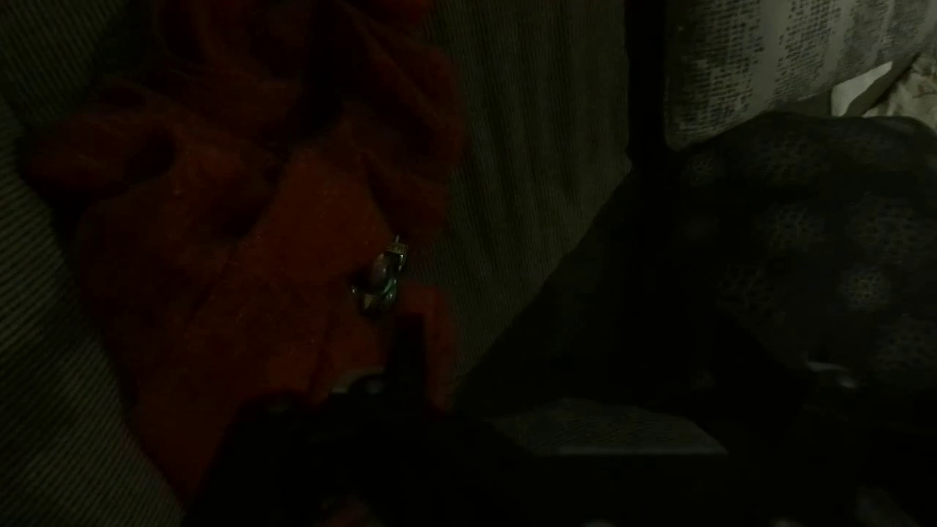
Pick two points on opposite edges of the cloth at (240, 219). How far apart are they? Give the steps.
Physical span: about 34.8 cm
Endpoints: (81, 288), (459, 127)
Apparent span = sqrt((459 - 81)^2 + (288 - 127)^2) = 411 px
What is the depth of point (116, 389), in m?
0.375
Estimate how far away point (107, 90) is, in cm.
39.4
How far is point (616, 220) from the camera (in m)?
0.743
